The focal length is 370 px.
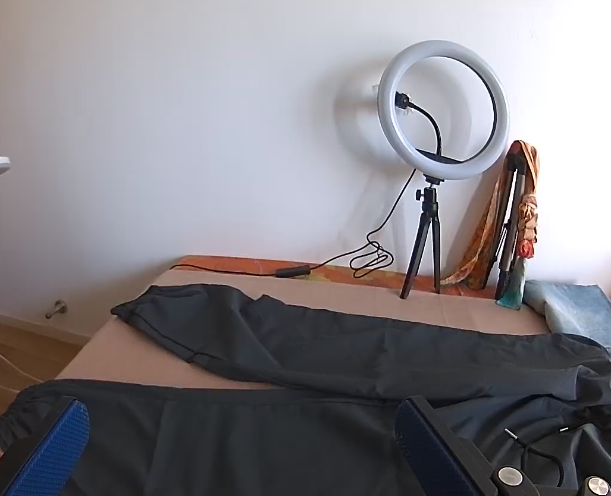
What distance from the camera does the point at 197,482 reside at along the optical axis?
0.274 meters

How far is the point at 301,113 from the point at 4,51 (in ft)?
2.912

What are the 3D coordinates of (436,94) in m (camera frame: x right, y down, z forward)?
(0.271, -0.311, 0.658)

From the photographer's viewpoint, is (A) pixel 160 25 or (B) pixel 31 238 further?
(B) pixel 31 238

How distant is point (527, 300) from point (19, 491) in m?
0.842

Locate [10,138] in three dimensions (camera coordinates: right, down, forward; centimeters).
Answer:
(-82.6, -35.4, 76.8)

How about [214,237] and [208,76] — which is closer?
[208,76]

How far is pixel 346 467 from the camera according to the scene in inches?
12.12

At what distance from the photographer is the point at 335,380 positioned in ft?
1.393

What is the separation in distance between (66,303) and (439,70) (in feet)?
3.856

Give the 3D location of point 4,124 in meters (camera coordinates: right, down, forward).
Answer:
(-0.845, -0.403, 0.751)

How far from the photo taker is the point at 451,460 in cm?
7.4

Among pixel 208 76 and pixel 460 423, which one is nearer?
pixel 460 423

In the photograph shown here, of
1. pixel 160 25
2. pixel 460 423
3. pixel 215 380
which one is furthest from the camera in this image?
pixel 160 25

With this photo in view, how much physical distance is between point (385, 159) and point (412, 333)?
1.160ft

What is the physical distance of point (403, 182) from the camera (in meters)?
0.731

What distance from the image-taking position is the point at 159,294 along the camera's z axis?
599mm

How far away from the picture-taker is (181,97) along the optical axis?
71.0 cm

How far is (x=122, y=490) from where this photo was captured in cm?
24.7

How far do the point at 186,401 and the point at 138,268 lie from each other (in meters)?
0.583

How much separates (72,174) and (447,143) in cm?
88.8

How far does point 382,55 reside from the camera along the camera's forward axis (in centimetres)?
64.7

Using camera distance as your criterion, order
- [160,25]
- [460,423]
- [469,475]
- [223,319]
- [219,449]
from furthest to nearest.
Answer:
1. [160,25]
2. [223,319]
3. [460,423]
4. [219,449]
5. [469,475]
